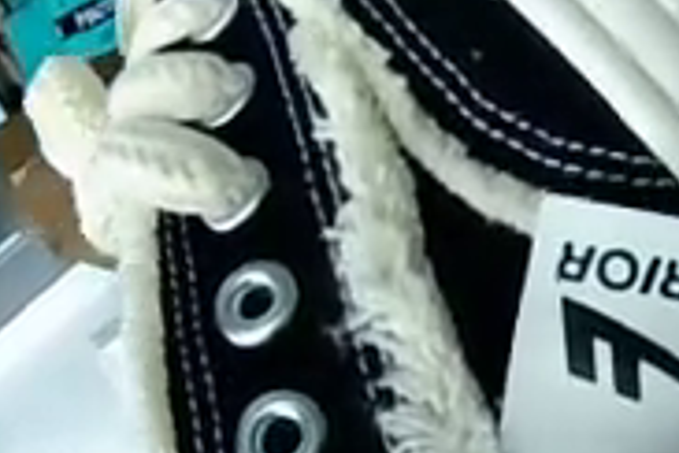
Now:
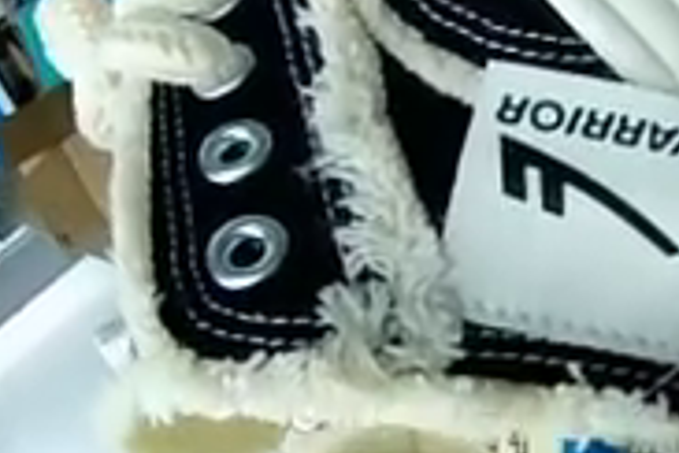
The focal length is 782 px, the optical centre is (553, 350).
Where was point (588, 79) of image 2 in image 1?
[664, 217]
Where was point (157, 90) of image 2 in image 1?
[163, 221]
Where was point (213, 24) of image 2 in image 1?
[219, 133]
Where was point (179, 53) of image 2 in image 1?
[184, 177]
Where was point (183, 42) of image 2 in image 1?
[187, 163]
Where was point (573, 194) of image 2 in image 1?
[650, 373]
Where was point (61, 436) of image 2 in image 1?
[58, 443]
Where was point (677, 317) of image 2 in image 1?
out of view
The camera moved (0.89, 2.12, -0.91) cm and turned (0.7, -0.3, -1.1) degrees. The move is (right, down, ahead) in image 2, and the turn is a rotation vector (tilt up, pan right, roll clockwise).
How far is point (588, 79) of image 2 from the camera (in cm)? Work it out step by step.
In image 1: (664, 217)
Lens distortion: too large to triangulate
Depth by eye ≈ 9.5 cm
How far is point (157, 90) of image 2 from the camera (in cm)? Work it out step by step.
In image 1: (163, 221)
Lens distortion: too large to triangulate
Depth by eye ≈ 10.8 cm
